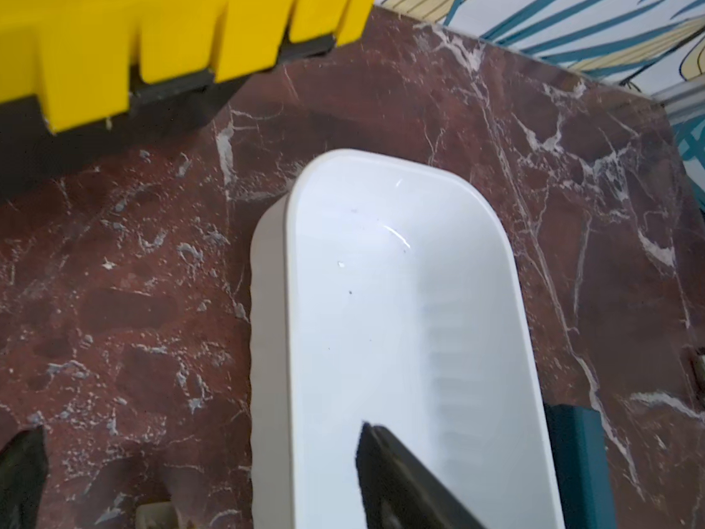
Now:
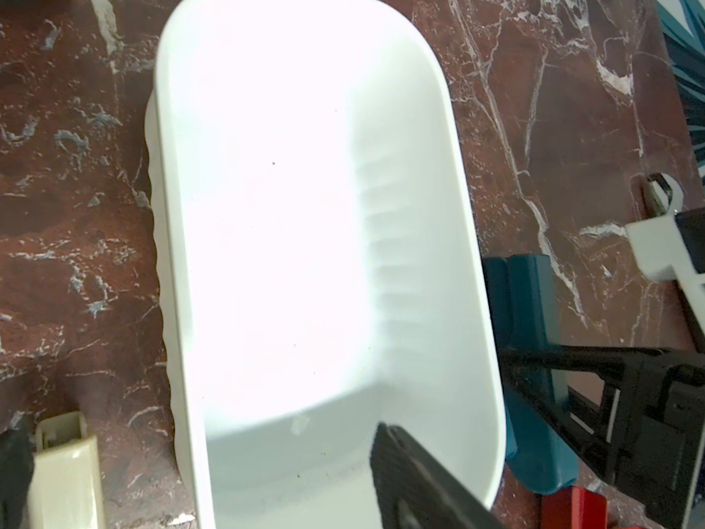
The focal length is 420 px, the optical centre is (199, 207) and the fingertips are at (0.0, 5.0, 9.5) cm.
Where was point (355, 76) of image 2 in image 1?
[425, 226]
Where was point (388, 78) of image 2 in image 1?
[453, 232]
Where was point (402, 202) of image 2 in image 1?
[459, 345]
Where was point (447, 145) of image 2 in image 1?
[510, 291]
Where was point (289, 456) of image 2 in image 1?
out of view
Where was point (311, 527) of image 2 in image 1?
out of view
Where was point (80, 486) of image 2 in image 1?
out of view
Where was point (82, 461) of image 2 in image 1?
out of view
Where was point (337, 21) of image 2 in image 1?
[418, 185]
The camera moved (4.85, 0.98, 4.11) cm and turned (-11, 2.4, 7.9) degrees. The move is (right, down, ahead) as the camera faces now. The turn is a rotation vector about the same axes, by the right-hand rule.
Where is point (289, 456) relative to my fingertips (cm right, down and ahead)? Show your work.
Same point in image 1: out of view, so can't triangulate
Estimated depth: about 22.9 cm
Right of the camera: about 4.9 cm
Down from the camera: about 12.8 cm
From the fingertips = (right, down, depth) - fingertips = (4.9, 12.8, 22.9) - (0.0, 5.0, 9.5) = (4.9, 7.8, 13.4) cm
Between the fingers? no
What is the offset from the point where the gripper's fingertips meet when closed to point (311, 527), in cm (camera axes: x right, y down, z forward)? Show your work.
Same point in image 1: out of view, so can't triangulate
Estimated depth: about 20.7 cm
Right of the camera: about 5.5 cm
Down from the camera: about 14.8 cm
From the fingertips = (right, down, depth) - fingertips = (5.5, 14.8, 20.7) - (0.0, 5.0, 9.5) = (5.5, 9.8, 11.2) cm
Between the fingers? no
